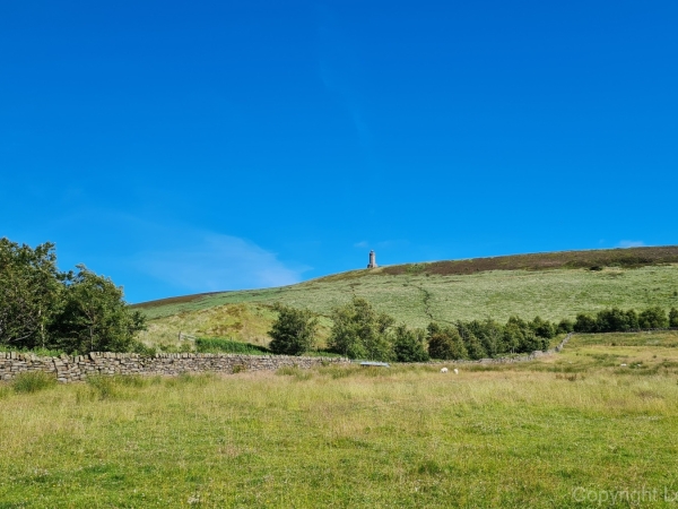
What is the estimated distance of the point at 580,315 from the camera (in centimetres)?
6186

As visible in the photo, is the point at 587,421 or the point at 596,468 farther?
the point at 587,421

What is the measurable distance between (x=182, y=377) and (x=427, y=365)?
52.2 feet

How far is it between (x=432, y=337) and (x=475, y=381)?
2386 cm

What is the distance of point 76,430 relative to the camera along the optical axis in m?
12.0

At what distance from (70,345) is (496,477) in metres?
26.4

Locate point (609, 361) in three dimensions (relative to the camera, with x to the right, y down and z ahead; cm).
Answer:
(1965, 776, 3652)

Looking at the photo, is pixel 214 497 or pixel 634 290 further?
pixel 634 290

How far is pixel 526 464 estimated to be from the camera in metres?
8.70

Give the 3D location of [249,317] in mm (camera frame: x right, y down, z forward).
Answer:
(-8433, 5961, 50014)

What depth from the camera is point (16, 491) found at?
25.9 feet

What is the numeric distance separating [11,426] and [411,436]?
8846mm

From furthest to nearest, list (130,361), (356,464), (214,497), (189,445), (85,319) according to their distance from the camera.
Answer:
(85,319), (130,361), (189,445), (356,464), (214,497)

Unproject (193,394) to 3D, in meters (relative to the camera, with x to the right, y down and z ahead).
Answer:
(-5.02, 4.86, 18.48)

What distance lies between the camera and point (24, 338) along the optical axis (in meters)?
27.8

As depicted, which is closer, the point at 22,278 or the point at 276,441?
the point at 276,441

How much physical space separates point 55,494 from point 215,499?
7.72 ft

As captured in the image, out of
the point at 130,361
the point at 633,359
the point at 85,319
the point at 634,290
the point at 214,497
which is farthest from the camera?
the point at 634,290

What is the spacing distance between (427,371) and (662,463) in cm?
2050

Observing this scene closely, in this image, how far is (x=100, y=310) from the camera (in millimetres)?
28398

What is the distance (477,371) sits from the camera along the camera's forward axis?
2993cm

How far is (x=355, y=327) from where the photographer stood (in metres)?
43.3

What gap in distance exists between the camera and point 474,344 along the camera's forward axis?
46.0 metres
